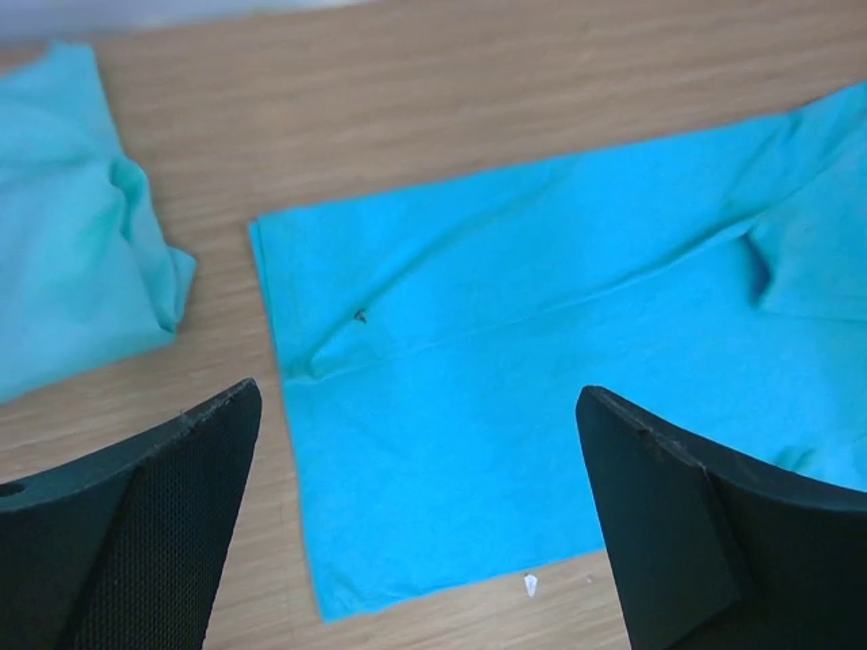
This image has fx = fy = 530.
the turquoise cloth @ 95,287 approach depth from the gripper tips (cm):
15
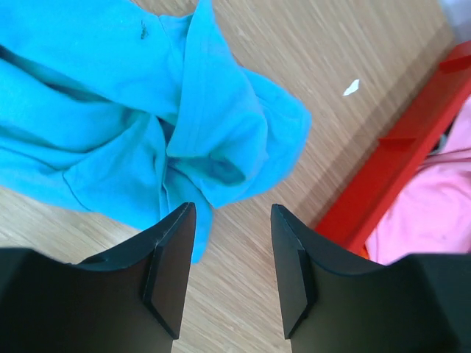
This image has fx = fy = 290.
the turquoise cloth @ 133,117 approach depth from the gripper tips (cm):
10
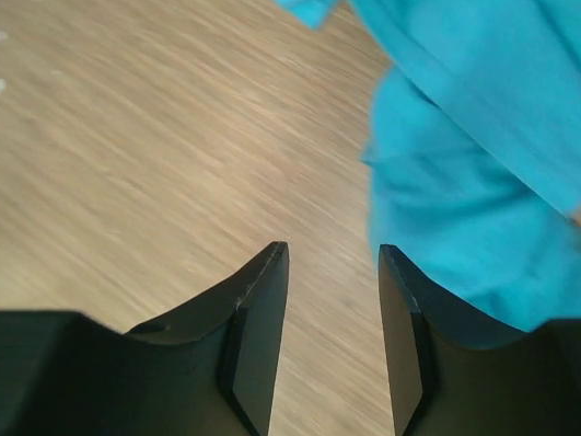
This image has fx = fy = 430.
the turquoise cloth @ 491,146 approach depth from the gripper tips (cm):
9
